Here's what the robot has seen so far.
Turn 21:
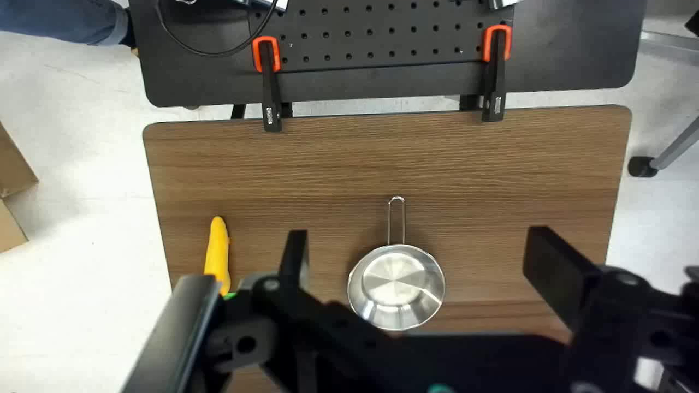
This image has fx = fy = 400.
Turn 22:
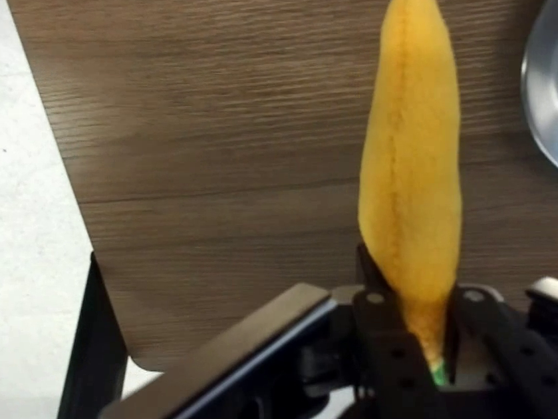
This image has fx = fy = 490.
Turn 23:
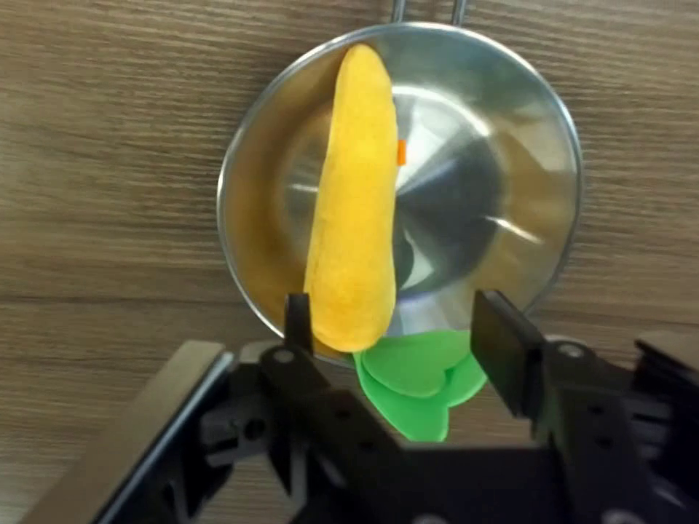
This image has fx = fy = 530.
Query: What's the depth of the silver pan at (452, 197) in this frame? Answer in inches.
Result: 9.0
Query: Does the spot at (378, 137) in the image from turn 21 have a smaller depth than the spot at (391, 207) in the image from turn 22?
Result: no
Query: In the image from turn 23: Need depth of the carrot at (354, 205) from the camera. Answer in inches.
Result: 7.1
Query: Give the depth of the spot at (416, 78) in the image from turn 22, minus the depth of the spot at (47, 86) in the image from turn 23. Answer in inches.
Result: -2.9
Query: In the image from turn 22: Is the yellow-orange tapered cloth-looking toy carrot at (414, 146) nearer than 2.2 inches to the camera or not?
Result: no
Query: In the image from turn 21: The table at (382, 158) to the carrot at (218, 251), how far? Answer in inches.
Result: 9.7
